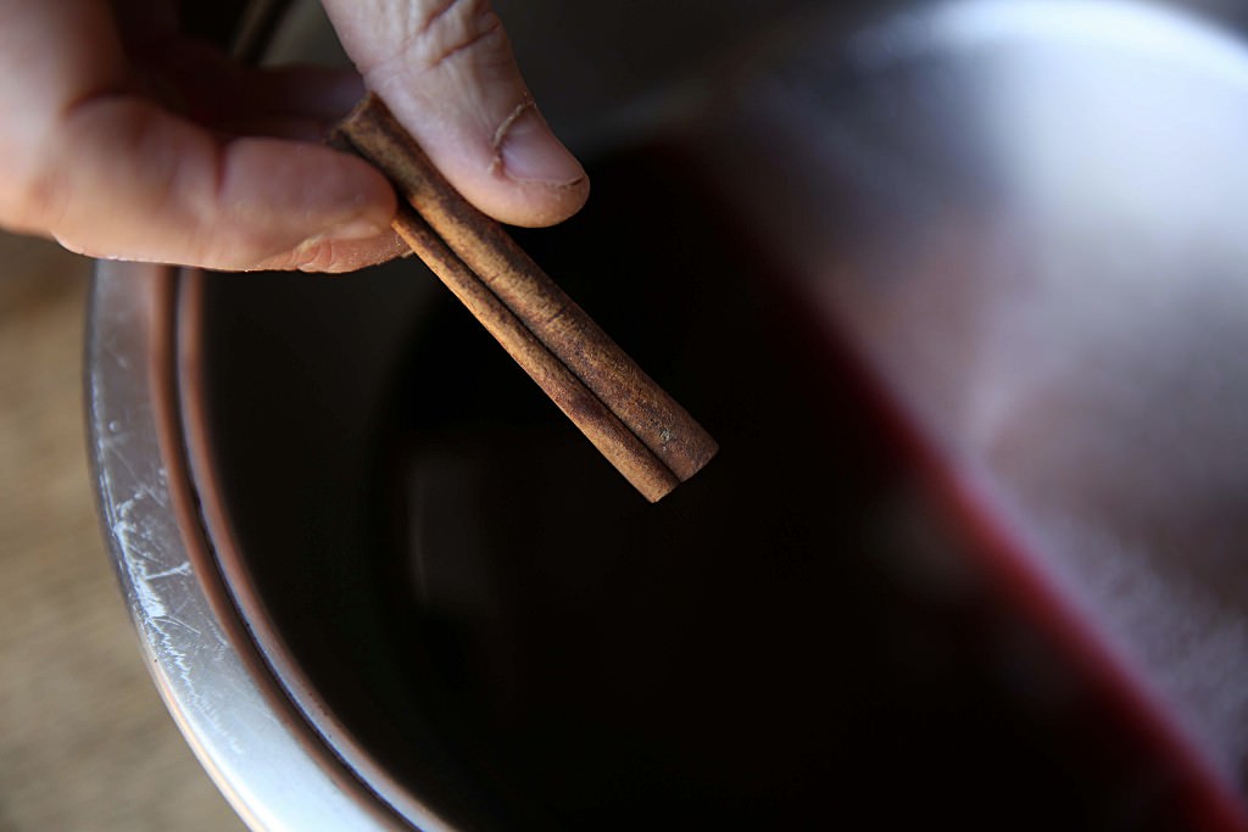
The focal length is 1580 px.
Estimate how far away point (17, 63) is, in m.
0.225
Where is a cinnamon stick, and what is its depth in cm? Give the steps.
Position in the image: (531, 316)
Endpoints: (349, 117), (685, 476)
Size in the image = sqrt((685 - 349)**2 + (476 - 117)**2) = 492 px
Physical size ~ 7.6 cm
Depth = focal length * physical size / size in the image = 1580 * 7.6 / 492 = 24.4 cm
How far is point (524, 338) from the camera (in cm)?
24.5
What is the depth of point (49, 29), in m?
0.230
